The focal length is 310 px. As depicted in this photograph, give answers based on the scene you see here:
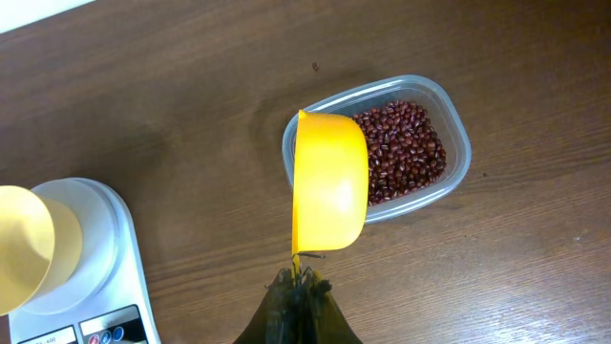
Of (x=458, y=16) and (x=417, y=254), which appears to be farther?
(x=458, y=16)

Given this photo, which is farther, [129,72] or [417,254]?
[129,72]

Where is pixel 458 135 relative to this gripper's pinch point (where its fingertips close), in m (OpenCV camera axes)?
(0.138, -0.067, 0.178)

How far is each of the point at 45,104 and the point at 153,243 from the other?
25.4 cm

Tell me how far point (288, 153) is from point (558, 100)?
0.310m

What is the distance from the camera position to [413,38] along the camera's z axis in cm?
37.7

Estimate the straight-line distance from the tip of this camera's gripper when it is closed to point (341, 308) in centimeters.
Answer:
25.6

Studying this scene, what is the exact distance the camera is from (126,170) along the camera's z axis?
15.04 inches

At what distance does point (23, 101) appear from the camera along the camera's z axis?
422mm

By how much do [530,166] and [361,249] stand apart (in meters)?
0.203

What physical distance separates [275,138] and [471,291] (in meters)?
0.267

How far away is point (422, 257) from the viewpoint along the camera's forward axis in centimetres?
32.4

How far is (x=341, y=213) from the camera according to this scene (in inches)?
3.73

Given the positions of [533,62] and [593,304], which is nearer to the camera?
[593,304]

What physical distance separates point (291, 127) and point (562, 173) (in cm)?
29.2

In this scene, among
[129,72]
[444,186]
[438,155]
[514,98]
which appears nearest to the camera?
[444,186]

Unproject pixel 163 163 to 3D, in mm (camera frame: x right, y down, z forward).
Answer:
(-170, -9, 378)

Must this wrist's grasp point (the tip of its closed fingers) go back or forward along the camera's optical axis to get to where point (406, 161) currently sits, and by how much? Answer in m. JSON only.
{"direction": "forward", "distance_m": 0.208}

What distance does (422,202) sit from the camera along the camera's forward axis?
10.53 inches

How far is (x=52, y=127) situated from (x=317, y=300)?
1.587 ft

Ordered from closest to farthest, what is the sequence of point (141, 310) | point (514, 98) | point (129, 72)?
point (141, 310)
point (514, 98)
point (129, 72)

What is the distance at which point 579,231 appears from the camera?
313 millimetres

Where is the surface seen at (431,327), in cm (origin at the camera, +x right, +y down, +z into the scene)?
(13.0, 15.7, 31.0)

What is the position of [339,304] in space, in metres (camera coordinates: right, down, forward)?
(0.038, 0.139, 0.324)

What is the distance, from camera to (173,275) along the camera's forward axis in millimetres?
349

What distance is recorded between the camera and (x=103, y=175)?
384 mm

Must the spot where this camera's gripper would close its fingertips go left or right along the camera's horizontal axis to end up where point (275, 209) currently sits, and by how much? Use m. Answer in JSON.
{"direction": "left", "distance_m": 0.031}
